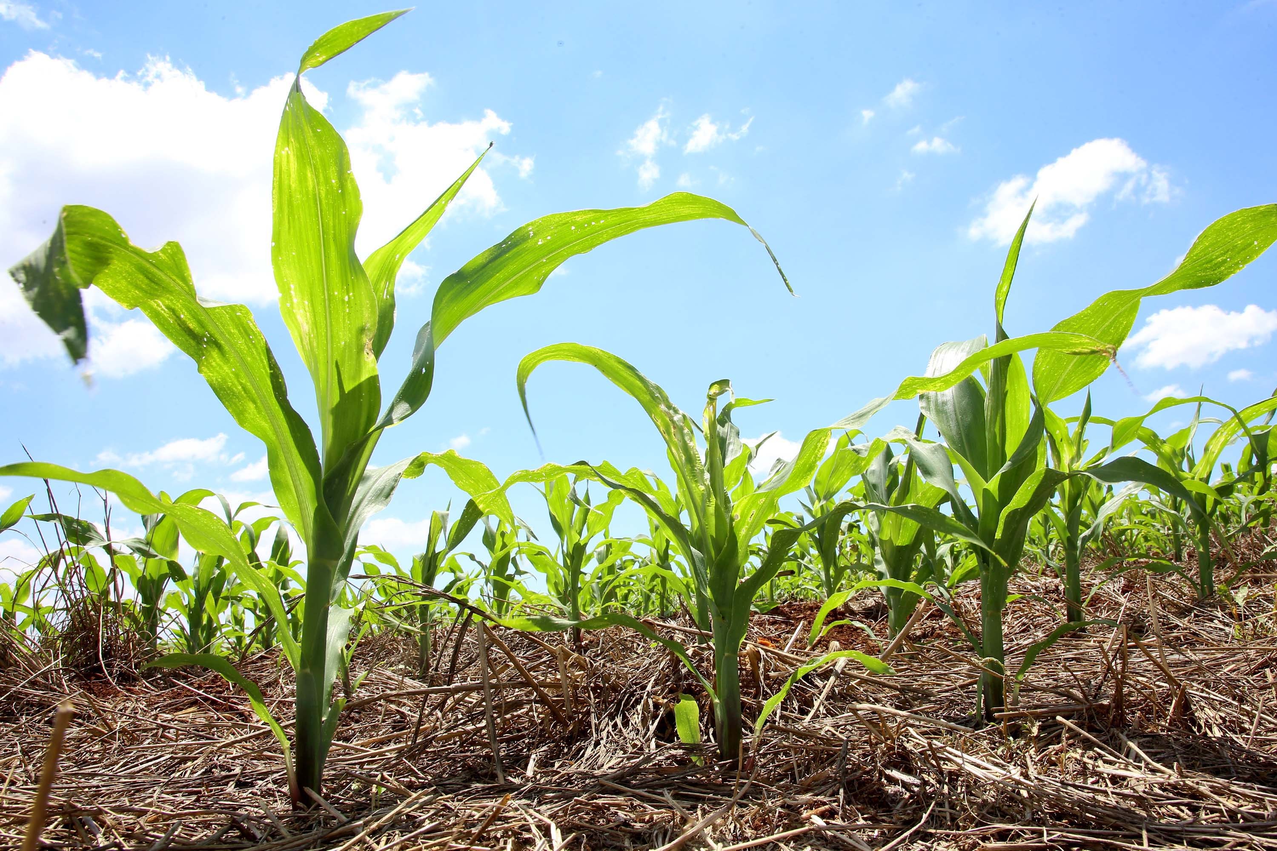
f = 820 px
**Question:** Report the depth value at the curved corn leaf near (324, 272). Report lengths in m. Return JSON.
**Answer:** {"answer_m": 0.481}

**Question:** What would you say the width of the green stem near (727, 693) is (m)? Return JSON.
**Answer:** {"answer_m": 0.014}

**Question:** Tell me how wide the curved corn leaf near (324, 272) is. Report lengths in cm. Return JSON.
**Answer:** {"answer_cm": 5.2}

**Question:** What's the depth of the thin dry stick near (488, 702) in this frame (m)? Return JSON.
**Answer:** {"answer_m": 0.530}

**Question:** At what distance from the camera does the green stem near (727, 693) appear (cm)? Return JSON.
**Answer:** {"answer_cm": 53.0}

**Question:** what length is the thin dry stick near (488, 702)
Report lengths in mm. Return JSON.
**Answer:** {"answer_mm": 108}

